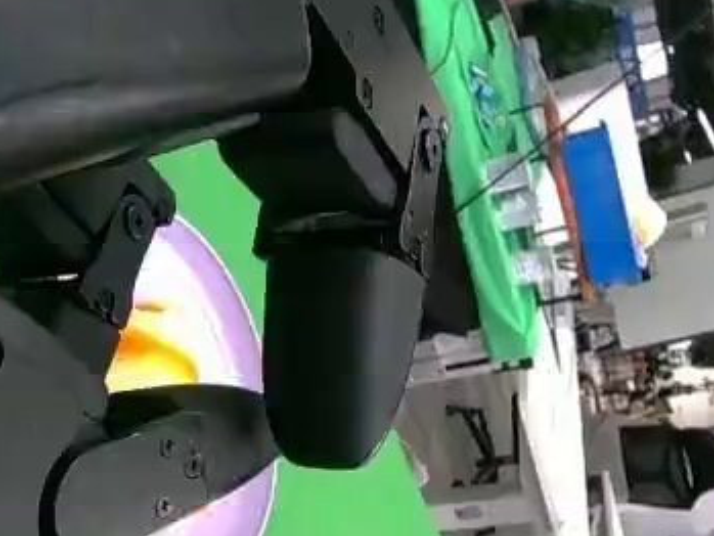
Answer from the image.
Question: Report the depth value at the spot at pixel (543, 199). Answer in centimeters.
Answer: 128.5

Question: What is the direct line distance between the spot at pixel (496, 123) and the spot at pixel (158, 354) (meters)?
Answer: 0.959

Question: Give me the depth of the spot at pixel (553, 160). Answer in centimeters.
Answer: 129.1

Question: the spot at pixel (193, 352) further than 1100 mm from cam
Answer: no

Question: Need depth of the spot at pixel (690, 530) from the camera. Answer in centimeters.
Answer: 375.1

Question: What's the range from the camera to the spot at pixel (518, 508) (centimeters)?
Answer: 145.9

